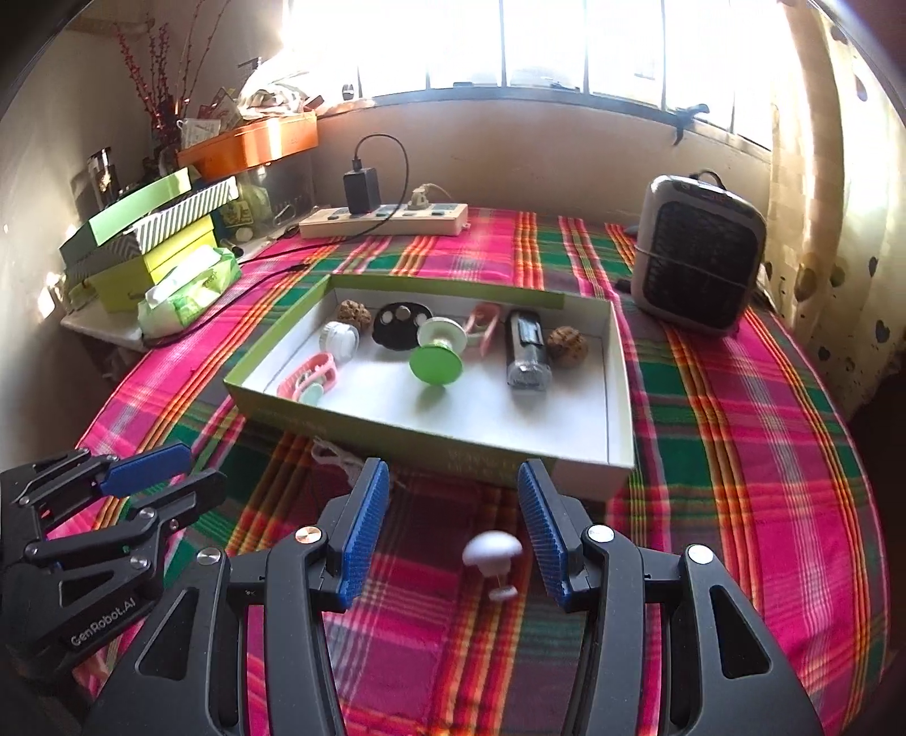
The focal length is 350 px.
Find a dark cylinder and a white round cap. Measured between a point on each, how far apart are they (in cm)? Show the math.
Dark cylinder: pixel (527, 351), depth ≈ 22.3 cm
White round cap: pixel (340, 337), depth ≈ 24.0 cm
Difference across the image ≈ 12.9 cm
Depth difference = 24.0 − 22.3 = 1.7 cm
Straight-line distance = √(difference across the image² + depth difference²) = √(12.9² + 1.7²) = 13.0 cm
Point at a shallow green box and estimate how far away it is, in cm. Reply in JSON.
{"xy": [431, 436], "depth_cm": 16.2}
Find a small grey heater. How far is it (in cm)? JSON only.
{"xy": [700, 255], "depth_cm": 22.1}
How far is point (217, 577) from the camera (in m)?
0.06
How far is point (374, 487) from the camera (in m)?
0.10
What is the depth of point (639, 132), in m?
0.41
